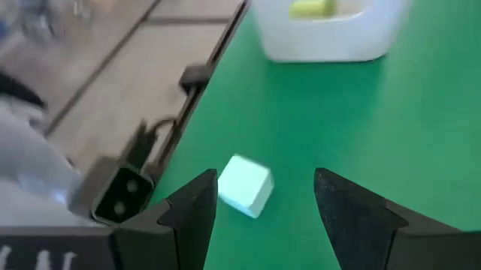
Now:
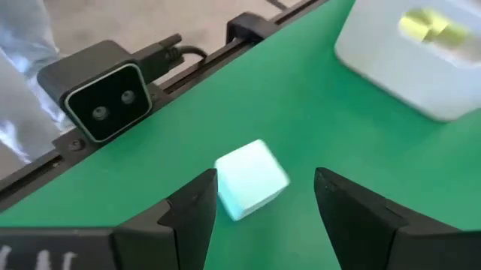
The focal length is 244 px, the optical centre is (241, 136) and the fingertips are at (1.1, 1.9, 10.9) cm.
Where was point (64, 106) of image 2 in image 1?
[93, 217]
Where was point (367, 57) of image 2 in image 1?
[290, 49]
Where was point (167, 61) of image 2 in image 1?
[147, 144]
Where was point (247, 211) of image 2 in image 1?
[253, 207]
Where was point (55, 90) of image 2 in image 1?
[83, 209]
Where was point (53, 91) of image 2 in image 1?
[82, 211]
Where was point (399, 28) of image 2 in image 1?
[293, 20]
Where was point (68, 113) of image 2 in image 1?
[97, 220]
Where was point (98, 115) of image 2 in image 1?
[119, 211]
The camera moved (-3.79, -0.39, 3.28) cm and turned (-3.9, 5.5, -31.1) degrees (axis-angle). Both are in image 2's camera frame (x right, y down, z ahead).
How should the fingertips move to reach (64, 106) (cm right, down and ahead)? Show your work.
Same point in image 1: (93, 217)
Lens distortion: small
With the camera's turn undone = (93, 217) rotated by (3.9, -5.5, 31.1) degrees = (43, 106)
Parallax in x = 43 - 64 = -21 px
Pixels from centre = 43 - 241 = -198 px
Depth = (focal length * move right - pixels from centre * move ahead) / parallax = (244 * (-3.79) - (-198) * 3.28) / (-21) = (-924.76 - (-649.44)) / (-21) = -275.32 / (-21) = 13.1 cm
Right of the camera ~ -9.7 cm
Down from the camera ~ -1.6 cm
From the fingertips = (right, down, depth) - fingertips = (-9.7, -1.6, 13.1) - (1.1, 1.9, 10.9) = (-10.8, -3.5, 2.2) cm
Would closing now pinch that exact spot? no
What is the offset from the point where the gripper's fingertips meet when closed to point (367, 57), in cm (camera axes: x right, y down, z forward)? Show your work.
Same point in image 1: (290, 49)
Lens distortion: small
With the camera's turn undone = (290, 49) rotated by (3.9, -5.5, 31.1) degrees = (310, 65)
Parallax in x = 310 - 367 = -57 px
Pixels from centre = 310 - 241 = 69 px
Depth = (focal length * move right - pixels from centre * move ahead) / parallax = (244 * (-3.79) - 69 * 3.28) / (-57) = (-924.76 - 226.32) / (-57) = -1151.08 / (-57) = 20.2 cm
Right of the camera ~ 10.6 cm
Down from the camera ~ -6.7 cm
From the fingertips = (right, down, depth) - fingertips = (10.6, -6.7, 20.2) - (1.1, 1.9, 10.9) = (9.5, -8.6, 9.3) cm
Would closing now pinch that exact spot? no
